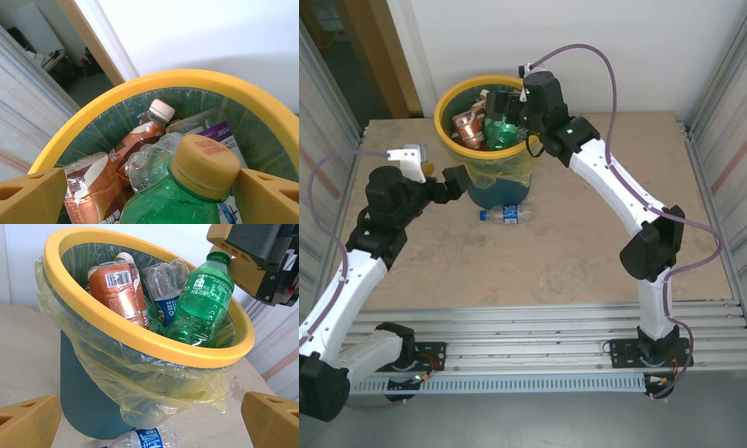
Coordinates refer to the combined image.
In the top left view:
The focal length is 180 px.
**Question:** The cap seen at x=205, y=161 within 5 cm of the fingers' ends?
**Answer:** yes

